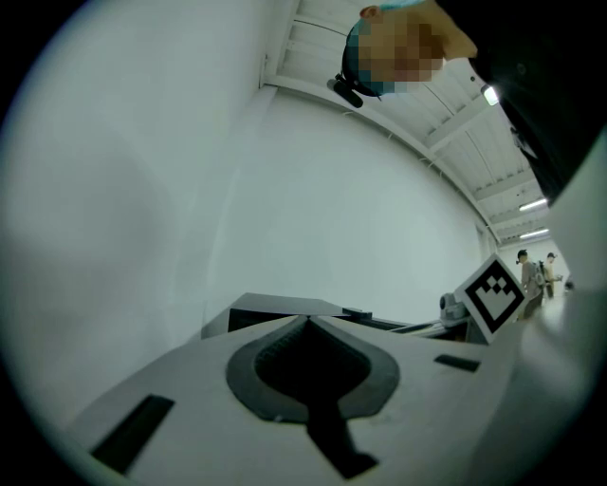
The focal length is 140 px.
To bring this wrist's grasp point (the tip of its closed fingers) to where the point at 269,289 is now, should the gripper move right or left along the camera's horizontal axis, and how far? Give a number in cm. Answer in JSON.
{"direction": "left", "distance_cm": 17.9}

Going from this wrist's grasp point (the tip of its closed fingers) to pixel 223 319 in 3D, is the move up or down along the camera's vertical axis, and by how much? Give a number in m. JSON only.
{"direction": "down", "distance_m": 0.299}

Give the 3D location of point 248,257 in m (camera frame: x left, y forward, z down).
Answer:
(0.273, 0.658, 0.068)

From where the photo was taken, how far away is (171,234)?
469 mm

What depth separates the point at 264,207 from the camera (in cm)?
71.8

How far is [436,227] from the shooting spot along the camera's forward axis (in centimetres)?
118.0

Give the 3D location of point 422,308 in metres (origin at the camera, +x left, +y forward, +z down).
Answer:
(-1.029, 0.983, 0.565)

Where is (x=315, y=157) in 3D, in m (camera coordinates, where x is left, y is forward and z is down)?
(-0.069, 0.860, -0.572)

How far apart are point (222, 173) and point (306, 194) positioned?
1.583 feet

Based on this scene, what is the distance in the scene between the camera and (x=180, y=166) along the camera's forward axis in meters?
0.462

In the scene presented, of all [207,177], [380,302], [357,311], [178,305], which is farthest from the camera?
[380,302]

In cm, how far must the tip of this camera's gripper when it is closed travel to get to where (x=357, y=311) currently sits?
34.6

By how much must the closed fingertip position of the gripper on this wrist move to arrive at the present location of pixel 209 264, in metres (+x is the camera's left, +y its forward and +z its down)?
(0.449, 0.476, 0.042)

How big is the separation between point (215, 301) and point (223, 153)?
79.1 cm

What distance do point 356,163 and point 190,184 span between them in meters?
1.060

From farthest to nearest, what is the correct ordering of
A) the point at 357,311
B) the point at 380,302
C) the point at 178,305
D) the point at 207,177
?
the point at 380,302
the point at 207,177
the point at 178,305
the point at 357,311

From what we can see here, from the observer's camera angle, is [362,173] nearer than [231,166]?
No

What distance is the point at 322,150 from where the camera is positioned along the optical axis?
0.887 m

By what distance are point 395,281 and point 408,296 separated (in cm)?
21.5

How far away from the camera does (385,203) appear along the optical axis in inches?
38.66

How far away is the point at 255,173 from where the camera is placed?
72.9 centimetres

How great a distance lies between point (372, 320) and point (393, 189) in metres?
1.098

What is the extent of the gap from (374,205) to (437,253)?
0.938 meters

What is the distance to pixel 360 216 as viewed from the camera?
0.893 m

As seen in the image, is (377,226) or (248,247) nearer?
(248,247)

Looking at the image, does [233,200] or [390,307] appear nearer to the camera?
[233,200]

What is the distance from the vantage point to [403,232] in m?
1.001
